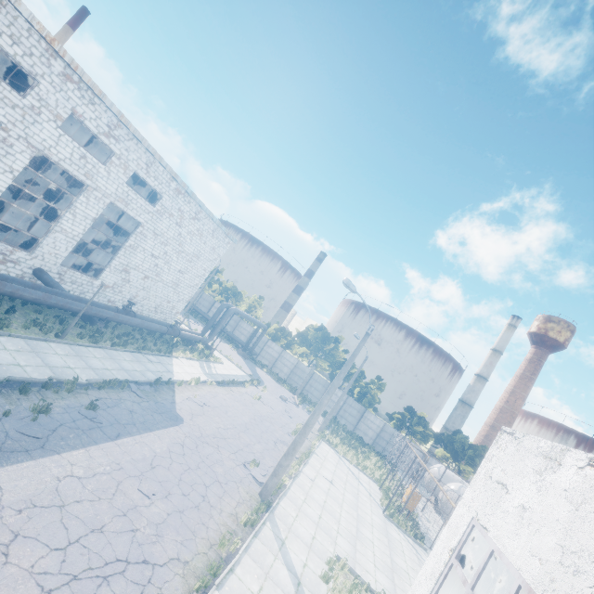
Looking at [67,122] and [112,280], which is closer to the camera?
[112,280]

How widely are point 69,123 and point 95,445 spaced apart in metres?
31.1

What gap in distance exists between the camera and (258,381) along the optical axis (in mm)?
31984

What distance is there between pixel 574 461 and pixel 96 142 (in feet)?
115

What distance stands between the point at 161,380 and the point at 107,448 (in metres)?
7.40

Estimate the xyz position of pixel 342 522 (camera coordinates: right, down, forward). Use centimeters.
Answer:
(238, 1170, 1538)

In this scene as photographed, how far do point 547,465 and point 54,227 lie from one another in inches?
944

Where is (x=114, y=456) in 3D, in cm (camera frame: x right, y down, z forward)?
(-597, 521, 973)

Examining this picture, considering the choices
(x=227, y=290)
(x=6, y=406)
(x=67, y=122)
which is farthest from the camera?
(x=227, y=290)

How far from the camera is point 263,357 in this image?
1804 inches

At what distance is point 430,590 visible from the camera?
8.34 metres

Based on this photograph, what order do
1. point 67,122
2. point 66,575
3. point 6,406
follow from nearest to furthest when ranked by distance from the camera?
1. point 66,575
2. point 6,406
3. point 67,122

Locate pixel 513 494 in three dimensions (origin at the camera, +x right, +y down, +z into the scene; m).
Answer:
(5.48, 4.98, 7.50)

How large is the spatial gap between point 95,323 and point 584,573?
21403mm

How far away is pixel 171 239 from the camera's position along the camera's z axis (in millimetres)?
24969

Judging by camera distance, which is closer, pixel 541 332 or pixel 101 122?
pixel 101 122

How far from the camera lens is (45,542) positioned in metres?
6.29

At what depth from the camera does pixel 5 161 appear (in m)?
14.1

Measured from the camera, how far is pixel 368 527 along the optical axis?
16.7 metres

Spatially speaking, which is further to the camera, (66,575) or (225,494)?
(225,494)

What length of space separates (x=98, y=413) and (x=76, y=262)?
1716cm

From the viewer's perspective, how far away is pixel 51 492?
24.1ft

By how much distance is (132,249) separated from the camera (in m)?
22.4
